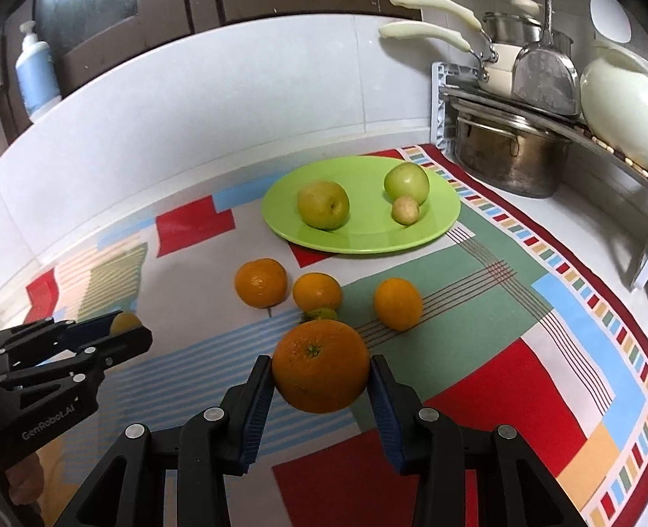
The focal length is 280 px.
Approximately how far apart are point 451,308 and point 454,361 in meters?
0.05

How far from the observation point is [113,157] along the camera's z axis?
27.1 centimetres

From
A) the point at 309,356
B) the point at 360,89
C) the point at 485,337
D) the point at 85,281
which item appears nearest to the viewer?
the point at 309,356

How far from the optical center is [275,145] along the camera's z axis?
36.5cm

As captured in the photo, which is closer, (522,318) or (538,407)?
(538,407)

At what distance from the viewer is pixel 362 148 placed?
401 millimetres

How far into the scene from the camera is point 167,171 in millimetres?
322

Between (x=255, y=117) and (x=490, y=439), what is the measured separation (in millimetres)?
398

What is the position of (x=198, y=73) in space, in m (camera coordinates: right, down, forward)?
(-0.156, -0.246, 0.261)

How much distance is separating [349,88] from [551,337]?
397mm

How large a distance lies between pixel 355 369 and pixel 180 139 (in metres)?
0.36

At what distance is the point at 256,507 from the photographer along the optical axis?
0.10 m

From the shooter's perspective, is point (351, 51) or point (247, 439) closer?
point (247, 439)

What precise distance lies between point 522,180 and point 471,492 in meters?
0.38

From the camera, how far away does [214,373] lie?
17.2cm

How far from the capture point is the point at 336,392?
96 mm

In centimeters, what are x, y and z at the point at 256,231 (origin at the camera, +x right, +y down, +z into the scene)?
(-7.5, -3.6, 29.8)

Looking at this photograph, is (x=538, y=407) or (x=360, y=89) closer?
(x=538, y=407)

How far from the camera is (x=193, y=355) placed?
7.27 inches

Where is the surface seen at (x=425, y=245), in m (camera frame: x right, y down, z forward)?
(0.096, -0.018, 0.249)

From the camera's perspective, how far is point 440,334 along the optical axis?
176mm

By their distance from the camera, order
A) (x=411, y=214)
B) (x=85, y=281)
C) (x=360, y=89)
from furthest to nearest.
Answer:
(x=360, y=89) → (x=85, y=281) → (x=411, y=214)

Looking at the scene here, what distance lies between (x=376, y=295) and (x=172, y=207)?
308 millimetres
